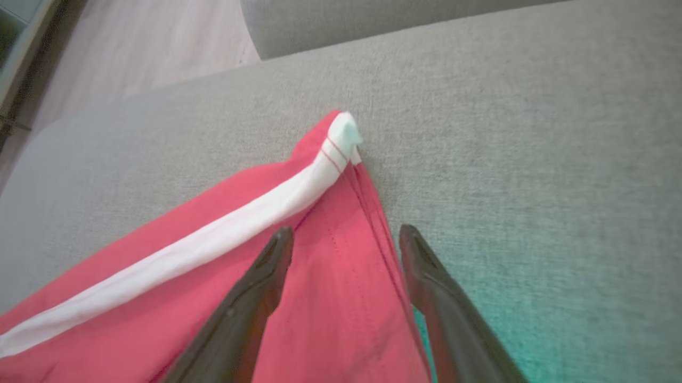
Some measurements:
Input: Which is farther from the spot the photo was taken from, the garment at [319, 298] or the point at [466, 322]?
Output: It would be the garment at [319, 298].
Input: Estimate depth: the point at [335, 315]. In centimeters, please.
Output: That's 10.6 cm.
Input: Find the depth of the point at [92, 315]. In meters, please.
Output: Depth: 0.151 m.
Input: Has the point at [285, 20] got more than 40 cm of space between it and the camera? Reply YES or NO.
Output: NO
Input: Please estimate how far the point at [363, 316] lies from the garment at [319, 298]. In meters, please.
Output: Approximately 0.021 m.
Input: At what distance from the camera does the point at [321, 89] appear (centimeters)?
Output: It's 15.4 cm away.
